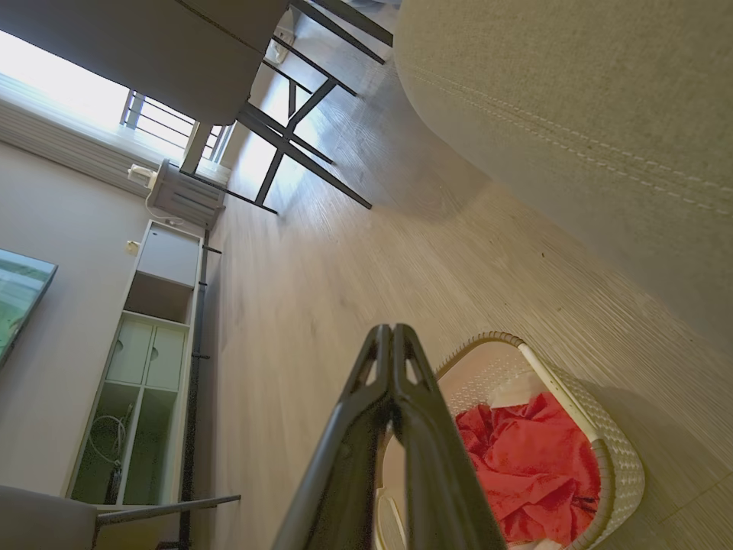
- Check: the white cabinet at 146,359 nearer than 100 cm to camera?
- No
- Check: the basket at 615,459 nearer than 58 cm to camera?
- Yes
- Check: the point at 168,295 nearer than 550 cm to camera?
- Yes
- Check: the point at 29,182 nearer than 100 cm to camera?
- No
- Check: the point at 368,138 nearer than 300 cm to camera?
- Yes
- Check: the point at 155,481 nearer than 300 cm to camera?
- Yes
